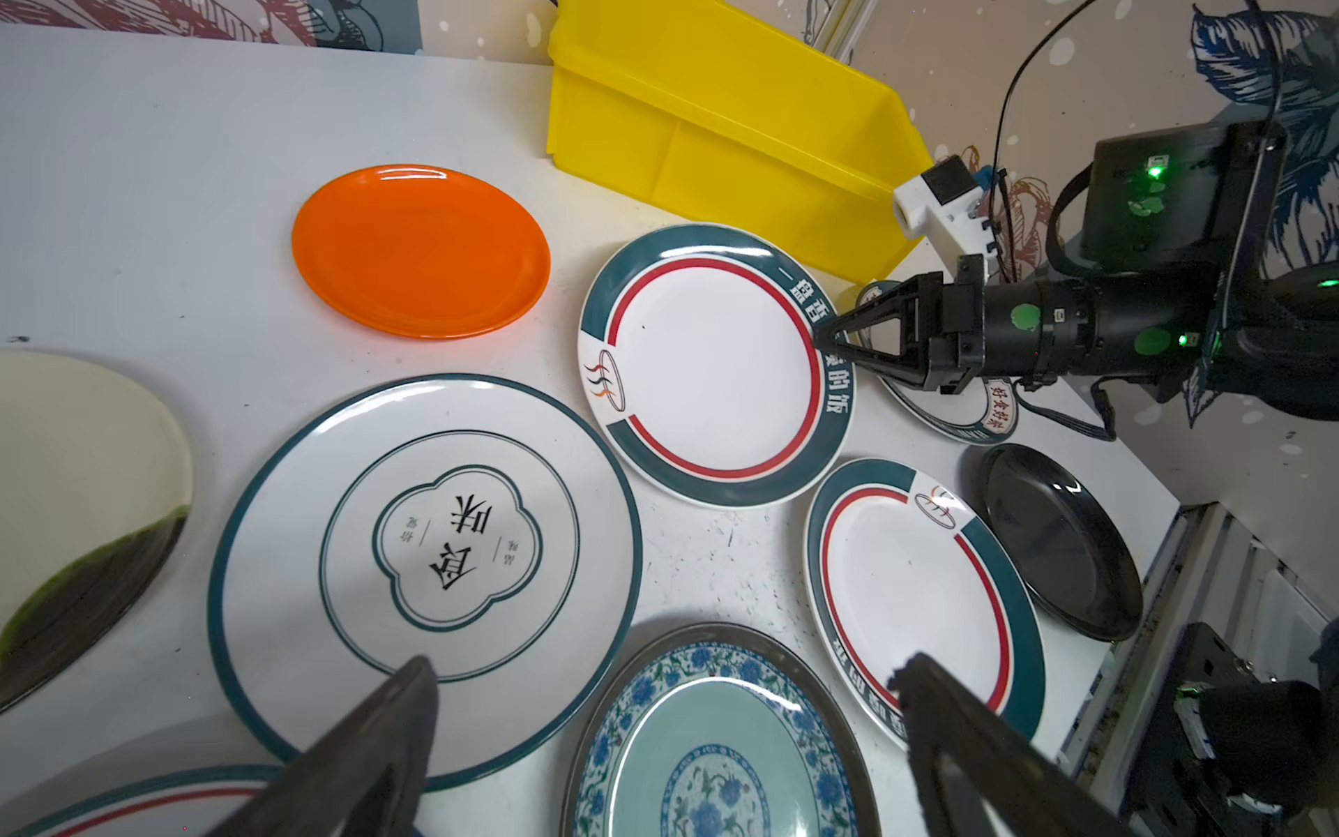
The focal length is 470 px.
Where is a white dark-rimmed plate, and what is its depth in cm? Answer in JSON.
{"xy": [722, 405], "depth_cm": 34.3}
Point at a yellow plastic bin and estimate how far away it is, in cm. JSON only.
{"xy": [708, 117], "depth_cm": 37.1}
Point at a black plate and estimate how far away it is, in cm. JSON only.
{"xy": [1053, 527], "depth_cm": 39.9}
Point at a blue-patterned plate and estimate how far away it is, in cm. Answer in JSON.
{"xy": [718, 742], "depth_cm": 23.1}
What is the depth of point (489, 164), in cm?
39.7
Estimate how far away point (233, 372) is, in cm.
24.5
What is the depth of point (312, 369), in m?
0.260
